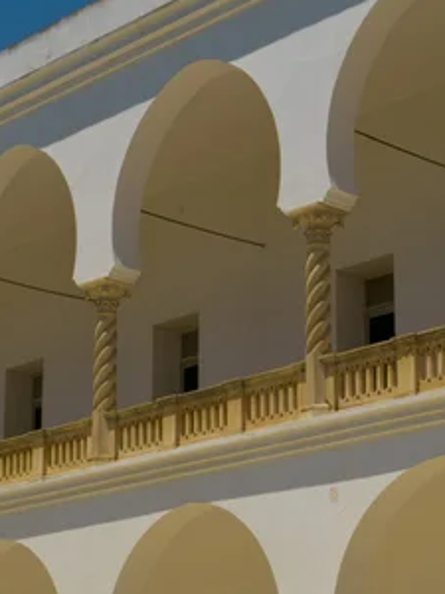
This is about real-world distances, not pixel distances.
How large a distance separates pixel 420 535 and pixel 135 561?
2.85 meters

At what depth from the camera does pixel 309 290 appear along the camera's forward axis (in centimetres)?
1532

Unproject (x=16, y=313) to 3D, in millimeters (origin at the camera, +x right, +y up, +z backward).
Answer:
(-2787, -229, -23447)

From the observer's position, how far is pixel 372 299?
18.6 meters

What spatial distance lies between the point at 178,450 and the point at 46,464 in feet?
8.00

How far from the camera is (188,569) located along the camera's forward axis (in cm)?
1921

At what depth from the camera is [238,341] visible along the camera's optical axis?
1962 centimetres

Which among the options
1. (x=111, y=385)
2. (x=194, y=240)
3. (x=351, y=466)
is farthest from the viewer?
(x=194, y=240)

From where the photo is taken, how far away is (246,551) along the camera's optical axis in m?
18.7

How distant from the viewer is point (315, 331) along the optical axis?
15.3m

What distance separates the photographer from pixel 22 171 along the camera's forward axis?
2000 centimetres

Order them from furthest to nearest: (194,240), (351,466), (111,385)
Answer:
(194,240)
(111,385)
(351,466)

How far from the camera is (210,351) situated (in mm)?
19979

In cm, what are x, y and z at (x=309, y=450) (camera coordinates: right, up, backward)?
(75, -133, -1493)

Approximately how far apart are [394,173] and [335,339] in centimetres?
186

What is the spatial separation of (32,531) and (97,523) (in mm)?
1083

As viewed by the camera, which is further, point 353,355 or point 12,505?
point 12,505

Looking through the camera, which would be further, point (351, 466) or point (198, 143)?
point (198, 143)

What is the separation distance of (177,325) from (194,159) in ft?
7.04

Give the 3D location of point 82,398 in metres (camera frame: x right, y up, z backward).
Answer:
(-1.78, -1.29, -21.84)

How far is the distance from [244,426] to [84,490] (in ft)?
7.17

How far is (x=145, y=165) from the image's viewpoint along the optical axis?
57.9ft
